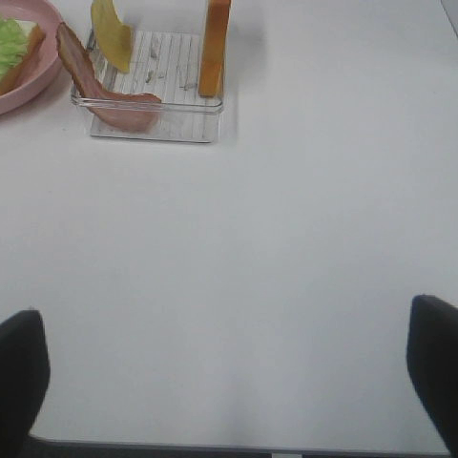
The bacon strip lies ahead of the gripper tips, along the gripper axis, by 338mm.
